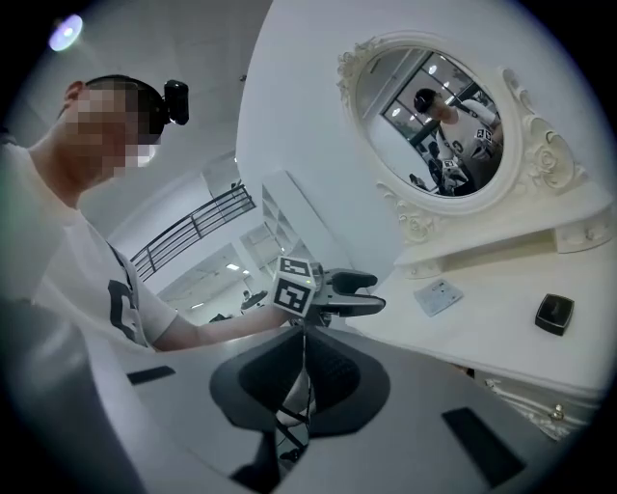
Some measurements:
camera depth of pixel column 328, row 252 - 120.6cm
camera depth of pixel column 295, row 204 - 123.2cm
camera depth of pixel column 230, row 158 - 354.2cm
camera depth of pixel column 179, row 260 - 270.5cm
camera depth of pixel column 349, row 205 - 85.4cm
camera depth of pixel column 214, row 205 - 320.0cm
